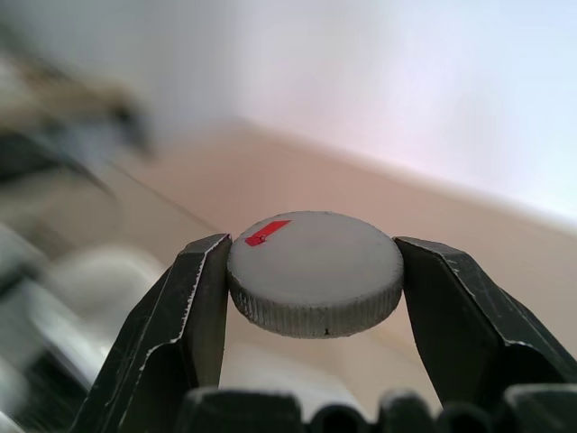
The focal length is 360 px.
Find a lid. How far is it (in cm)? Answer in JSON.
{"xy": [314, 271], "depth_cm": 9.0}
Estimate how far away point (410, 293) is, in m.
0.092
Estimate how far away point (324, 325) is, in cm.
7.9
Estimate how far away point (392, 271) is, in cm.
8.8
